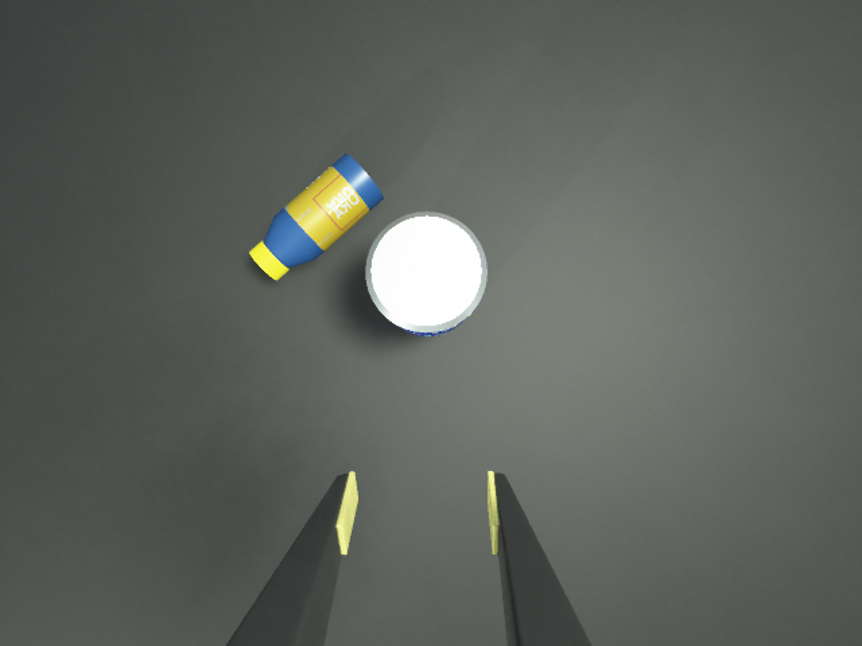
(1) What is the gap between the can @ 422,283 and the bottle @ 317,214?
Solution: approx. 4.0 cm
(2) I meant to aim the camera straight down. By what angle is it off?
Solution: approx. 3 deg
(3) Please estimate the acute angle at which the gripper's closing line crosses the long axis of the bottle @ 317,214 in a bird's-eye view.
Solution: approx. 41 deg
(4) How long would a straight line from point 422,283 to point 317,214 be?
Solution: approx. 12.0 cm
